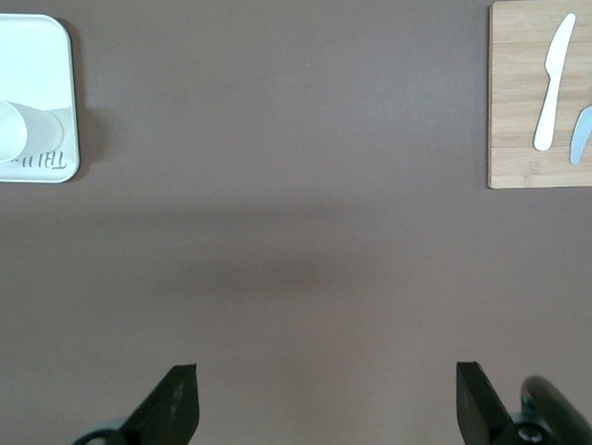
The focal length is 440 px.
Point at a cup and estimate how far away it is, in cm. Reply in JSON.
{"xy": [24, 131], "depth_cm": 53.6}
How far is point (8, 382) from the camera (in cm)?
66.9
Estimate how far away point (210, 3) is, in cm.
57.5
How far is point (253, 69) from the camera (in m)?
0.587
